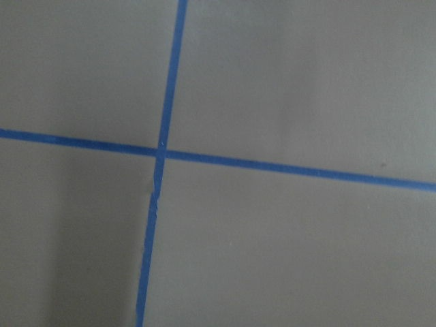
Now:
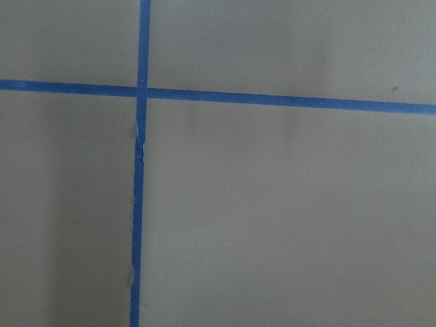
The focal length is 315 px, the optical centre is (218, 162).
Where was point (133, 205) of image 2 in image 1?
[143, 255]
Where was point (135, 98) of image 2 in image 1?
[154, 158]
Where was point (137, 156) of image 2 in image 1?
[151, 210]
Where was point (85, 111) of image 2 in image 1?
[108, 166]
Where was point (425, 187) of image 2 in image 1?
[408, 253]
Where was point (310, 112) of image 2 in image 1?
[309, 181]
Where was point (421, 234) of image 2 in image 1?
[404, 297]
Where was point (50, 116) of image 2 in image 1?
[75, 169]
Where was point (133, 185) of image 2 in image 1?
[145, 236]
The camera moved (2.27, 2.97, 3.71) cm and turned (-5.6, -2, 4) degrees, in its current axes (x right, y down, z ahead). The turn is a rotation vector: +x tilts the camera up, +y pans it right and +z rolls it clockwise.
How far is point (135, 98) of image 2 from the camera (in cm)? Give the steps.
Same point in image 1: (154, 158)
Lens distortion: small
With the camera's turn undone = (154, 158) rotated by (5.6, 2, -4) degrees = (164, 131)
Shift in y = 131 - 98 = 33 px
Pixels from centre = 131 - 162 = -31 px
Depth = (focal length * move down - pixels from centre * move ahead) / shift = (315 * 2.97 - (-31) * 3.71) / 33 = (935.55 - (-115.01)) / 33 = 1050.56 / 33 = 31.8 cm
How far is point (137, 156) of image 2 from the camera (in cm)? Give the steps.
Same point in image 1: (151, 210)
Lens distortion: small
With the camera's turn undone = (151, 210) rotated by (5.6, 2, -4) degrees = (165, 183)
Shift in x = 165 - 137 = 28 px
Pixels from centre = 165 - 218 = -53 px
Depth = (focal length * move right - pixels from centre * move ahead) / shift = (315 * 2.27 - (-53) * 3.71) / 28 = (715.05 - (-196.63)) / 28 = 911.68 / 28 = 32.6 cm
